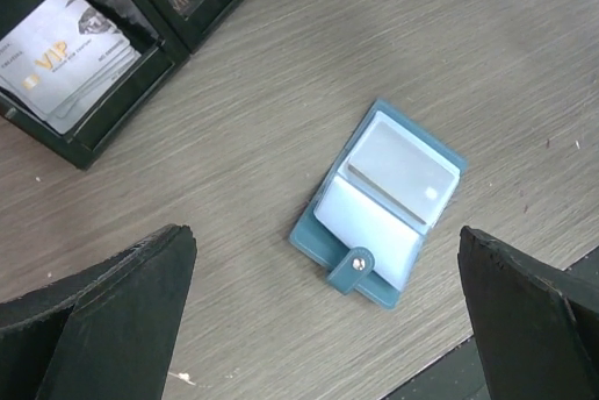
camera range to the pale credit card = 15.7 inches
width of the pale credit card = 2.6 inches
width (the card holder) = 4.0 inches
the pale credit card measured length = 3.7 inches
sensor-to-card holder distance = 15.4 inches
